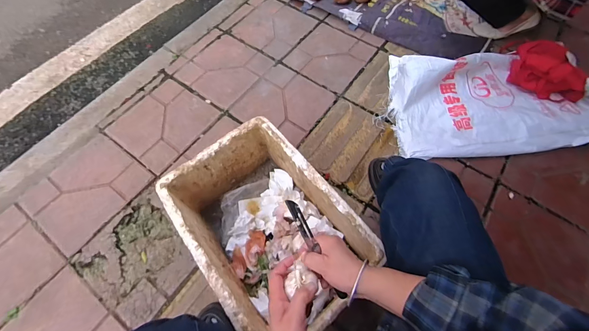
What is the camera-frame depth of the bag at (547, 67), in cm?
107.7
